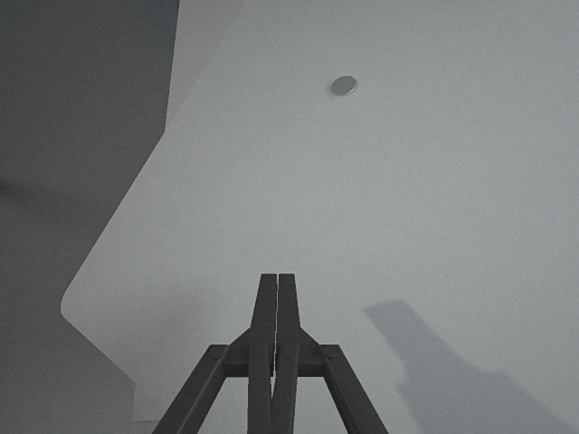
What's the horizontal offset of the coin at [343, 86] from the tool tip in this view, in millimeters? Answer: right: 53 mm
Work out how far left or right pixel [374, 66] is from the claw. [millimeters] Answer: right: 81 mm
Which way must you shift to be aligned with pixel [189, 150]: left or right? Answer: left
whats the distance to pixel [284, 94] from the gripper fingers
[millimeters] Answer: roughly 187 mm
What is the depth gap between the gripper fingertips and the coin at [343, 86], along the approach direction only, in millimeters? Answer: roughly 160 mm
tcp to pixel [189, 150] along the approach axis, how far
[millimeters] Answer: roughly 160 mm
